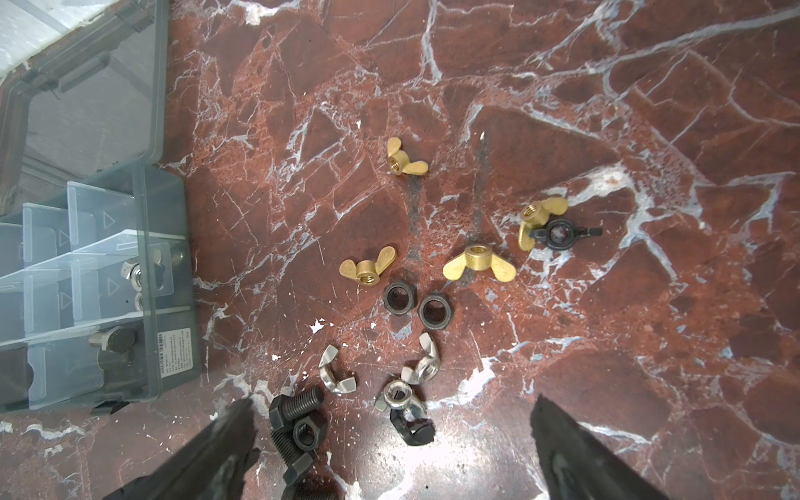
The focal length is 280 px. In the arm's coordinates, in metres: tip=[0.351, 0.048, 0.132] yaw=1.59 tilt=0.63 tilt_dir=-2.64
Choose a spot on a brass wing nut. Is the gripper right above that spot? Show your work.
Brass wing nut: at (479, 257)
Going straight down, the gripper lands at: (439, 338)
Offset right in the image ≈ 0.030 m
Offset up in the image ≈ 0.055 m
Image right, in the arm's axes = (cos(yaw), sin(yaw)) = (cos(1.59), sin(1.59)) = (-0.019, 1.000)
Image up, in the arm's axes = (-sin(yaw), cos(yaw)) = (-1.000, -0.019)
Move = offset right · image right + offset up · image up = 0.030 · (-0.019, 1.000) + 0.055 · (-1.000, -0.019) = (-0.056, 0.029) m
Target = tip + move = (0.351, 0.048) + (-0.056, 0.029) = (0.295, 0.077) m
Distance to move = √((-0.056)² + 0.029²) = 0.063 m
Lined up (within 0.02 m)? 0.063 ≥ 0.02, so no
